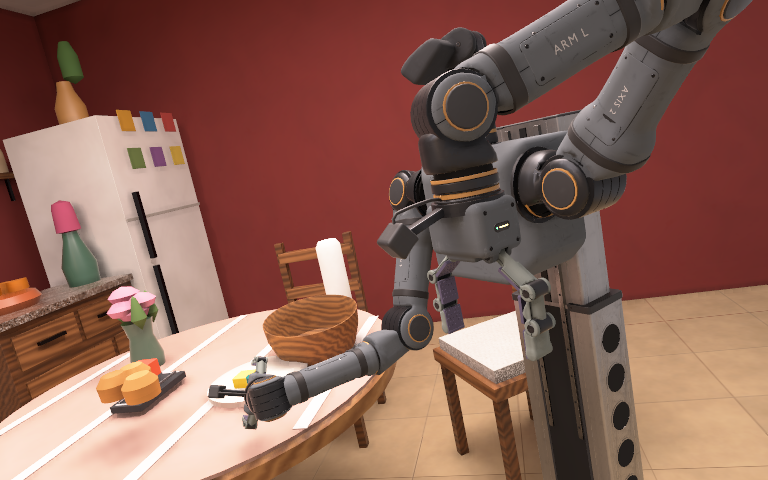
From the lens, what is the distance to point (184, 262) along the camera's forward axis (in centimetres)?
360.5

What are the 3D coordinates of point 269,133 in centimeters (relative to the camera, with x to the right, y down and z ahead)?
(-87.0, -80.9, 370.1)

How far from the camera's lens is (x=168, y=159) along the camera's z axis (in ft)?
11.845

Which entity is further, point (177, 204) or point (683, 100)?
point (177, 204)

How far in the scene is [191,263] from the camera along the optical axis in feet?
12.078

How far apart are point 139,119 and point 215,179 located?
708 mm

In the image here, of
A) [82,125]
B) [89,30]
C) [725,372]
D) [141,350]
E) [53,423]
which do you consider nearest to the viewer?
[53,423]

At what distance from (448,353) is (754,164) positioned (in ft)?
8.223

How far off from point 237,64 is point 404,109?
1314 mm

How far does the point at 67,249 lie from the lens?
10.041 feet

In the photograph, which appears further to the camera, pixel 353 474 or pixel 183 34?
pixel 183 34

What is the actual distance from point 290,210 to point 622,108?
3.347 metres

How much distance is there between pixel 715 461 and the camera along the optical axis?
176.2 cm

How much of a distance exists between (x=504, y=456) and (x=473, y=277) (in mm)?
1076

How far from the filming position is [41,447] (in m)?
1.243

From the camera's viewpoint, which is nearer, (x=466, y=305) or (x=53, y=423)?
(x=53, y=423)

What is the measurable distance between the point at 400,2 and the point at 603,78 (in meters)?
1.430

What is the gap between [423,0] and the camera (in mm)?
3270

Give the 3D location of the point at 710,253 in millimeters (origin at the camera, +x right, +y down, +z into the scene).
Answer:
(2151, 89, 3211)

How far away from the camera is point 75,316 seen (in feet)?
9.098

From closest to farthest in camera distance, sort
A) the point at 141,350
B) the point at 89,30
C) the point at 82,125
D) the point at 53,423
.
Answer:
the point at 53,423 → the point at 141,350 → the point at 82,125 → the point at 89,30

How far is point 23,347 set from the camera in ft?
8.033

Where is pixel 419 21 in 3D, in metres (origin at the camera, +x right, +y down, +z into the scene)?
(0.241, -1.481, 3.303)
